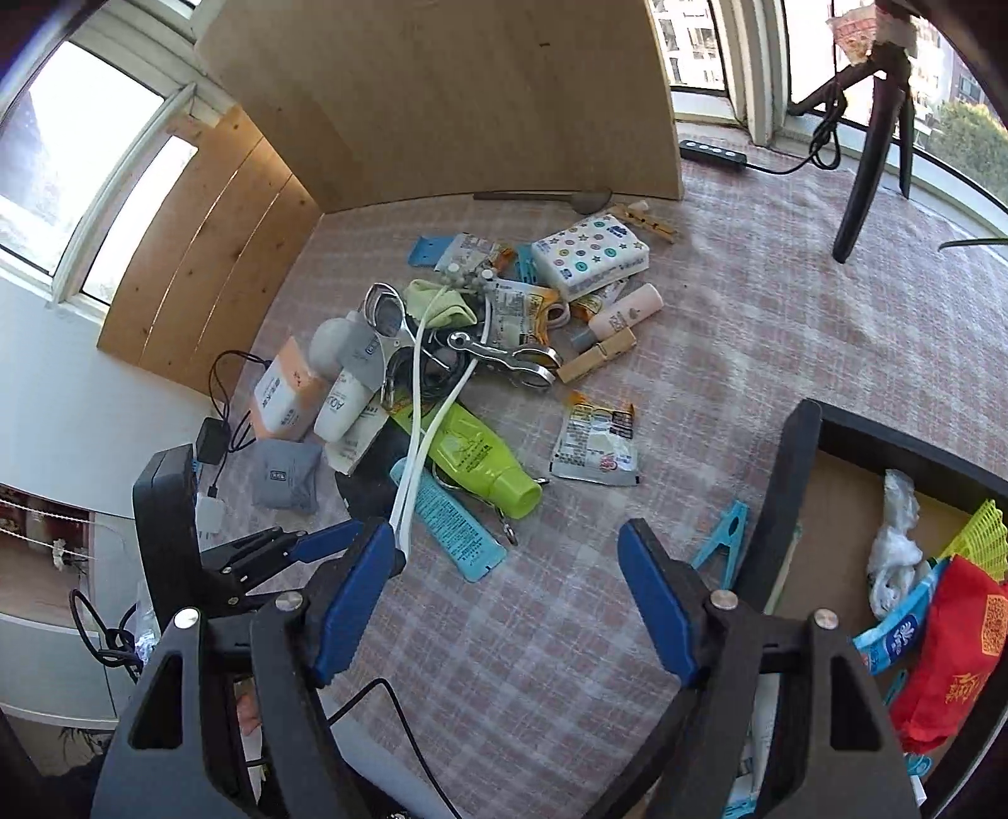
open gripper how much for the snack packet at (595, 441) in cm?
=> I'd estimate 5.3 cm.
What's the distance to the blue clothespin at (732, 537) from the camera position in cm?
=> Around 18.9 cm.
Next: the black tray at (787, 504) or the snack packet at (595, 441), which is closer to the camera?
=> The black tray.
How far is the wooden board at (441, 94) from me, looking through this camera in cm?
=> Around 26.1 cm.
